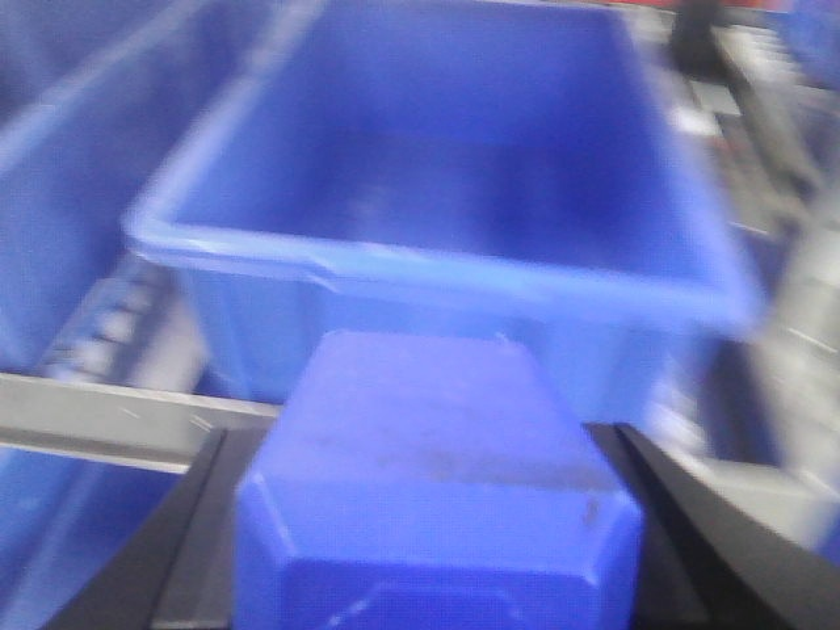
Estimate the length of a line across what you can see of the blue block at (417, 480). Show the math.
Real size ≈ 4.2 cm
Edge pixels: (242, 480), (621, 480)
Size in the image = 621 - 242 = 379 px
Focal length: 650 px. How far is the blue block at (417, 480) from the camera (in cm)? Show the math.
Depth = focal length * real size / size in the image = 650 * 4.2 / 379 = 7.2 cm
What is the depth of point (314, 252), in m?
0.383
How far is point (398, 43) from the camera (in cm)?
74.9
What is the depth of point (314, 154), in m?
0.713
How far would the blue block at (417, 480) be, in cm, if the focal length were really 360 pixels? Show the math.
Depth = focal length * real size / size in the image = 360 * 4.2 / 379 = 4.0 cm
